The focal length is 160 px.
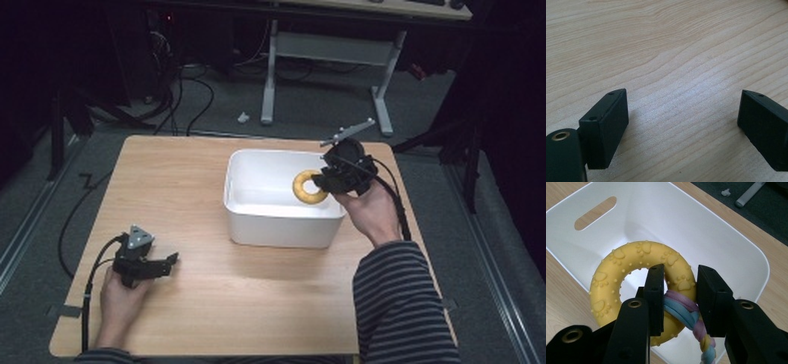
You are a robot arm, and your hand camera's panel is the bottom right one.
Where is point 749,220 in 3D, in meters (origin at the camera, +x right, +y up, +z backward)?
(0.632, 0.401, -1.246)

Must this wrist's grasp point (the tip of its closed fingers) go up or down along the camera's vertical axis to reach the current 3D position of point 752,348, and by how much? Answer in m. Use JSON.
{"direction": "down", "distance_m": 0.018}

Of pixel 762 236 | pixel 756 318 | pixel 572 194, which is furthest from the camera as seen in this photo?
pixel 762 236

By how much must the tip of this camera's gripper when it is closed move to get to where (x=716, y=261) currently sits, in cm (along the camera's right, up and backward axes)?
(7.8, 2.6, -17.7)

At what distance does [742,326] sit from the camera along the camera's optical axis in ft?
0.200

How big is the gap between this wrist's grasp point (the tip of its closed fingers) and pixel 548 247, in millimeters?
170

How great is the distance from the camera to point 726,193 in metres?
1.272

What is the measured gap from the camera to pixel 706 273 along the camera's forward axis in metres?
0.093

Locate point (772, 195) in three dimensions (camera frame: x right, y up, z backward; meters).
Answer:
(0.885, 0.651, -1.364)

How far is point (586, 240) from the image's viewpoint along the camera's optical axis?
27.9 cm

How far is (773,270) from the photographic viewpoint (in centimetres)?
37.8

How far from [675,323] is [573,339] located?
5.5cm

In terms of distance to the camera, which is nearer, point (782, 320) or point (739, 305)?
point (739, 305)

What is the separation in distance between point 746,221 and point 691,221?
0.232 meters

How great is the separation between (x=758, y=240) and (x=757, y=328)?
16.06 inches

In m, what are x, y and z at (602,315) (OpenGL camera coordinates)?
(-0.037, -0.024, -0.095)

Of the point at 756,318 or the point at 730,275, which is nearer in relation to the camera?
the point at 756,318

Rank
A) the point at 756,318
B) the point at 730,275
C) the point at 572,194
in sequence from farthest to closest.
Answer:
the point at 730,275
the point at 572,194
the point at 756,318

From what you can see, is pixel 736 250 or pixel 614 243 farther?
pixel 614 243

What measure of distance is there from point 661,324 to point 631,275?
262mm

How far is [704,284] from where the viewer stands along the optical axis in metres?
0.089

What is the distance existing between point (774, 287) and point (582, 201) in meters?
0.402

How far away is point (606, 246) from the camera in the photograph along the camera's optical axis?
331 millimetres

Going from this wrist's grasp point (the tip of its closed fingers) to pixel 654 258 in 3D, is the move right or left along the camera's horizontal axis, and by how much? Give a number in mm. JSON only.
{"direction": "left", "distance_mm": 18}

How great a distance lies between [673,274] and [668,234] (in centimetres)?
23.1

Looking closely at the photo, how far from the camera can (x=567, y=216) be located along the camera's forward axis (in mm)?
222
